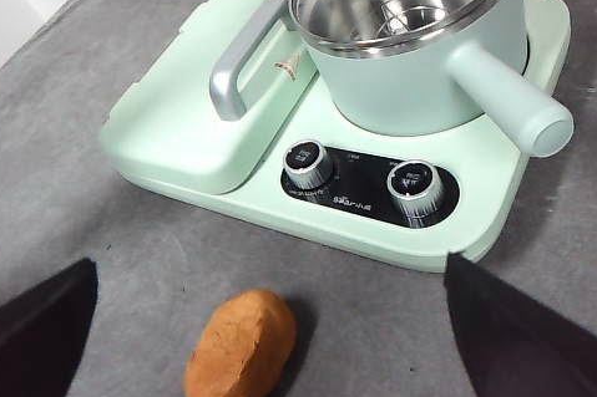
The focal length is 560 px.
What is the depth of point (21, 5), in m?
1.57
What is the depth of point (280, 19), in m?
0.47
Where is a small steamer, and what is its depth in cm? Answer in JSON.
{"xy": [423, 55], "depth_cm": 35.2}
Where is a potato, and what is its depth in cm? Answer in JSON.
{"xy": [241, 359], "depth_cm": 36.0}
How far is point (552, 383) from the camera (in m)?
0.08
